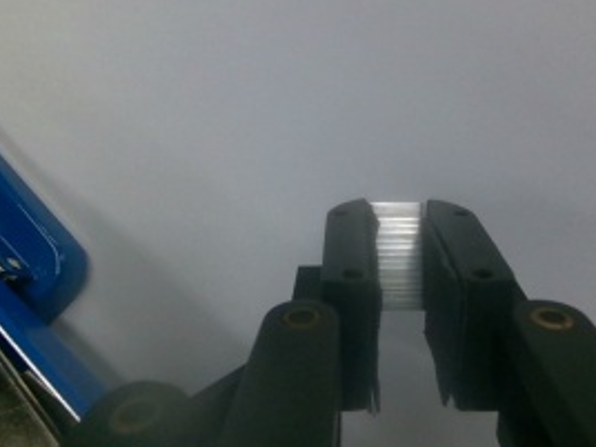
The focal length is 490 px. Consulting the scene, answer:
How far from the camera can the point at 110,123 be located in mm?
160

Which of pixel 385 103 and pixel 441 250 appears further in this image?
pixel 385 103

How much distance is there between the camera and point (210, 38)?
16.2cm

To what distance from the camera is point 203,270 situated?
141mm

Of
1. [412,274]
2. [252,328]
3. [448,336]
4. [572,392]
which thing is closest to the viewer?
[572,392]

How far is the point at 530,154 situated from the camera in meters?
0.132

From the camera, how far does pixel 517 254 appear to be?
0.411 ft

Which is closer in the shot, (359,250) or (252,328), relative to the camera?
(359,250)

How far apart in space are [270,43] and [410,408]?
0.117m

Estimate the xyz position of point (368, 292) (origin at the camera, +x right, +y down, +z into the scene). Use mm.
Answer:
(11, 10, 73)

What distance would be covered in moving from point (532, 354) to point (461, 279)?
16 millimetres

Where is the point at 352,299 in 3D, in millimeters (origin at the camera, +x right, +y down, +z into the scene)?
(8, 11, 73)

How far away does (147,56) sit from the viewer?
164 millimetres

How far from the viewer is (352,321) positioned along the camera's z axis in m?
0.073

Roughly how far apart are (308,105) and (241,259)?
0.051 metres

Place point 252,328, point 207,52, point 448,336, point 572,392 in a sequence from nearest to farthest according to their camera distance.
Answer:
point 572,392 → point 448,336 → point 252,328 → point 207,52

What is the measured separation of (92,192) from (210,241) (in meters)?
0.041

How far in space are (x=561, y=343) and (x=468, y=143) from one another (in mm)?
89

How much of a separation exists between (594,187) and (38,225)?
0.156 m

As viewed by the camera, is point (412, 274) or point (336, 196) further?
point (336, 196)

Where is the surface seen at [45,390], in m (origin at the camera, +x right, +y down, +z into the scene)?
(-0.051, 0.034, 0.105)

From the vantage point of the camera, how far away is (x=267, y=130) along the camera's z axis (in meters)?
0.149

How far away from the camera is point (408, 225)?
10.0 centimetres
